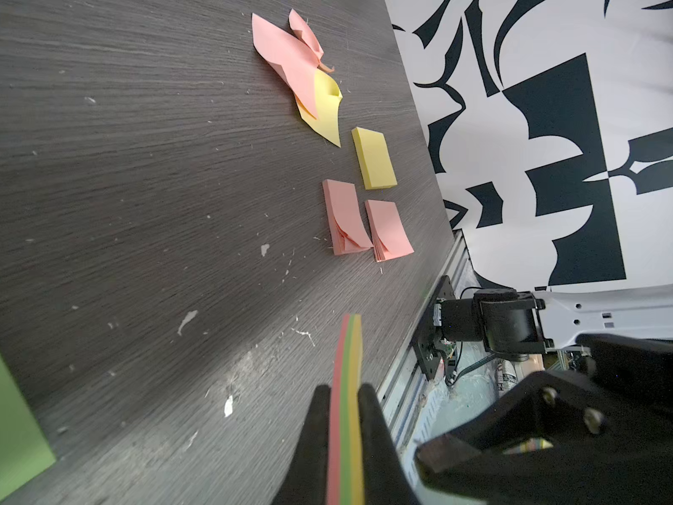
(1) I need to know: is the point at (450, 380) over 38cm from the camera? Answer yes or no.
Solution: yes
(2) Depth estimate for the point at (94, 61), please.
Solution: around 15.5cm
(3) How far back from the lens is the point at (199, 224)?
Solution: around 18.9cm
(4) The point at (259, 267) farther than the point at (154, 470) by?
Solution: around 7.1cm
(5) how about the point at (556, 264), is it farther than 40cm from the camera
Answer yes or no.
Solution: yes
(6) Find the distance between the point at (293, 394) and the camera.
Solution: around 23.0cm
